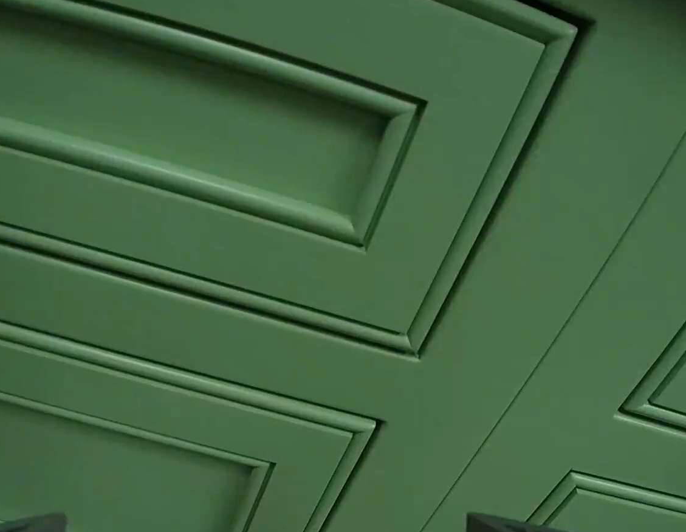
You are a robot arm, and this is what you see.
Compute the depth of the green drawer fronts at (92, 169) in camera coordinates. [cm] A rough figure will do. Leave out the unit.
24

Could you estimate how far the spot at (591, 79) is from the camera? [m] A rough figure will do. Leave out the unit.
0.23

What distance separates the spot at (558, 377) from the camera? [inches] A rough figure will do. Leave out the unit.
11

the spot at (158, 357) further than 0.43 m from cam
nope

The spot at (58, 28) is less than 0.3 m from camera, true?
yep

